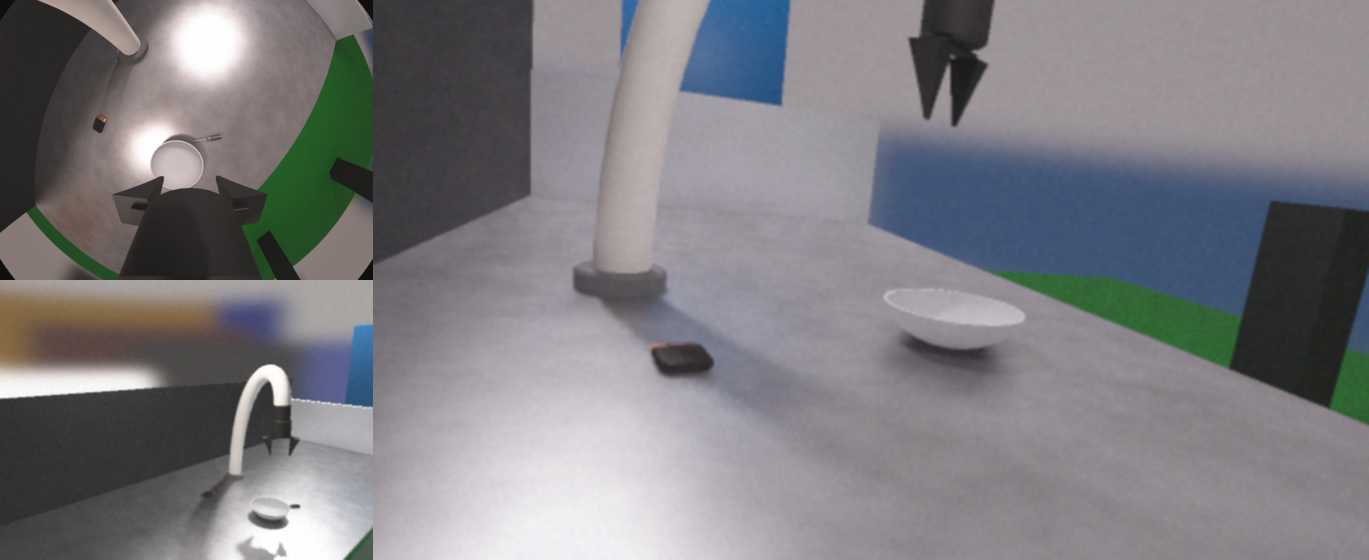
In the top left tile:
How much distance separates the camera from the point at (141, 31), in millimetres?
The camera is 297 millimetres from the point at (141, 31).
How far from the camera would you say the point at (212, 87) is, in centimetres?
33.0 centimetres.
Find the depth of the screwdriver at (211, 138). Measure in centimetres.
Approximately 34.0 centimetres.
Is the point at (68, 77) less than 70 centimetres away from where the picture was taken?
yep
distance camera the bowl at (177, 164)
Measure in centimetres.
Depth: 36.2 centimetres.
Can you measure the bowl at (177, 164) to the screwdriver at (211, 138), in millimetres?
About 115 millimetres apart.
